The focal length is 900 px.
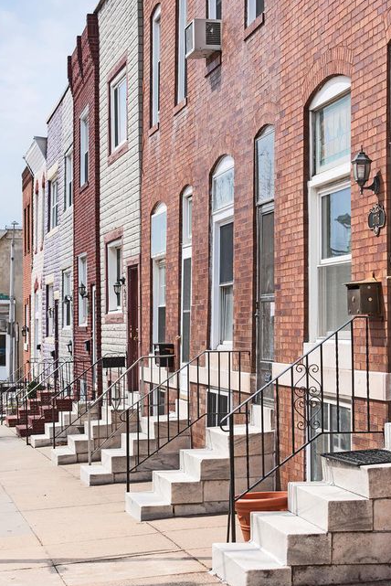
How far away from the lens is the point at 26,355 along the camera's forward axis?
31.3m

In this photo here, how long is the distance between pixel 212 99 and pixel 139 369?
4.75 meters

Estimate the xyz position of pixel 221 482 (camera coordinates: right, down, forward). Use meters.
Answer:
(0.27, 1.93, 9.16)

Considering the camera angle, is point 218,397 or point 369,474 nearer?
point 369,474

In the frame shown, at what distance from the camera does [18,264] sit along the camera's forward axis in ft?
160

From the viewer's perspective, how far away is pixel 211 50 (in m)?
11.4

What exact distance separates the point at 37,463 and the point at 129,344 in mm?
2746

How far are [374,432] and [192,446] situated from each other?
4893 millimetres

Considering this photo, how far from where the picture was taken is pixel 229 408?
10742 mm

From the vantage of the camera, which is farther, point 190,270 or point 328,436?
point 190,270

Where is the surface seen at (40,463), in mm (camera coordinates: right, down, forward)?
(-2440, 2692, 14175)

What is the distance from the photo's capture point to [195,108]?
12.3m

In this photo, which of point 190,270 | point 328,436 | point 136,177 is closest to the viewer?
point 328,436

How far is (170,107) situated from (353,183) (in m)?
6.45

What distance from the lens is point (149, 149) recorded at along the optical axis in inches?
582

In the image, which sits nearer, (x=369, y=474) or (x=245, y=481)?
(x=369, y=474)

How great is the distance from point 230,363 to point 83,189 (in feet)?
33.4

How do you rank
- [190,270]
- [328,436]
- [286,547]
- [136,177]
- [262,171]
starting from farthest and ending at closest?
1. [136,177]
2. [190,270]
3. [262,171]
4. [328,436]
5. [286,547]

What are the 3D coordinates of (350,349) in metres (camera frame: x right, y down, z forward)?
(1.33, 0.48, 7.71)

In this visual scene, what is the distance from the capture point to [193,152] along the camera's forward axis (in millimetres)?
12411

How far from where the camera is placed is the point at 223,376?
1089 centimetres

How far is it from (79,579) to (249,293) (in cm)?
421

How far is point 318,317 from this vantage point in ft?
28.2
